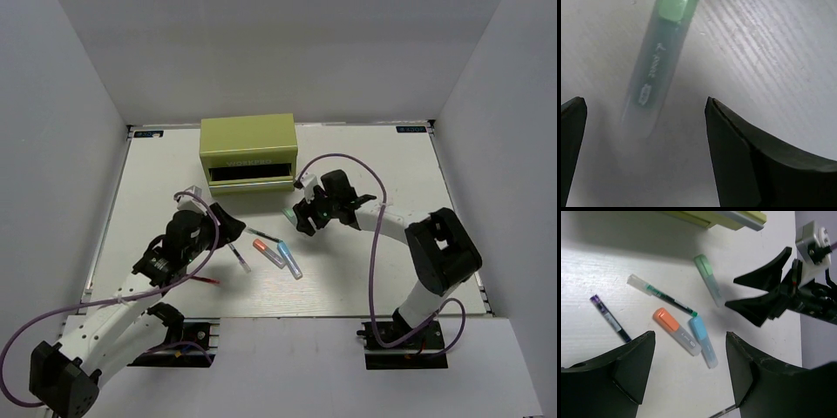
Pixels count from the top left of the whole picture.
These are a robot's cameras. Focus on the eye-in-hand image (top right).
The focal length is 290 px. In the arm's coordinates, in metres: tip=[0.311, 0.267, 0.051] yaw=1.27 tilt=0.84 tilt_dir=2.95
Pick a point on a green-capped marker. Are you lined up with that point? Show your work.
Green-capped marker: pixel (663, 57)
Going straight down, the gripper lands at: (653, 97)
Error right in the picture ≈ 0.007 m
Error up in the picture ≈ 0.025 m
Picture right, in the arm's axes = (cos(yaw), sin(yaw)) = (cos(1.27), sin(1.27)) = (0.296, 0.955)
Picture up, in the arm's axes = (-sin(yaw), cos(yaw)) = (-0.955, 0.296)
Move = error right × picture right + error up × picture up = 0.007 × (0.296, 0.955) + 0.025 × (-0.955, 0.296) = (-0.022, 0.014) m
Goal = tip + move = (0.311, 0.267) + (-0.022, 0.014) = (0.289, 0.281) m
Length of the move = √((-0.022)² + 0.014²) = 0.026 m
Lined up (within 0.02 m)? 0.026 ≥ 0.02, so no
